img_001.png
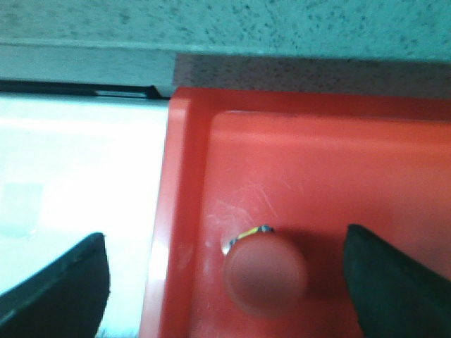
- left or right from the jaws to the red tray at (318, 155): Right
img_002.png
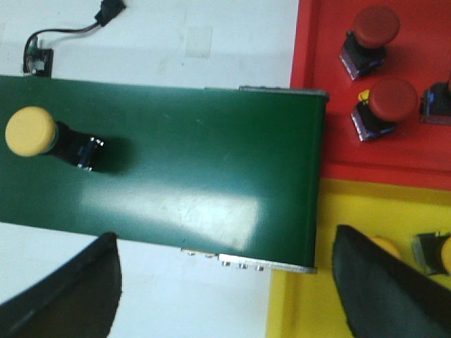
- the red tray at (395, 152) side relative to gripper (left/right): Right
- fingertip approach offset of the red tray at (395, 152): 9.1 inches
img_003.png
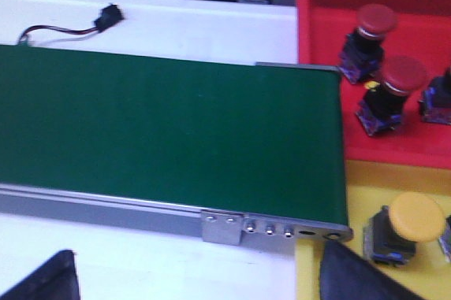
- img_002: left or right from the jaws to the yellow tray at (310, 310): Right
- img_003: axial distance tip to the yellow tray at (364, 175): 9.6 inches
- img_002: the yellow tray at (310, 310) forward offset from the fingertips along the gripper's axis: 6.6 inches
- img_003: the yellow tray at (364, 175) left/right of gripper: Right
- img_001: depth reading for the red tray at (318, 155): 9.3 inches
